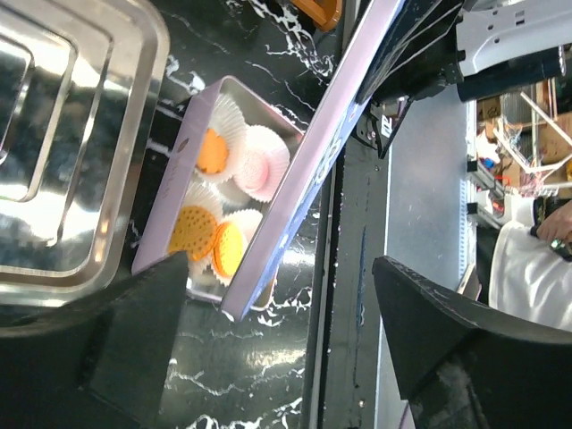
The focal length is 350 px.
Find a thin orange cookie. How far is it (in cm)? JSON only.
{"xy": [229, 245], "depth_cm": 32.4}
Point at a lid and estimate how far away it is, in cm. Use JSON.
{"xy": [82, 63], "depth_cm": 26.9}
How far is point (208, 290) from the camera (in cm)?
32.1
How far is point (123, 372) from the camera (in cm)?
9.0
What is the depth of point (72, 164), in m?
0.260
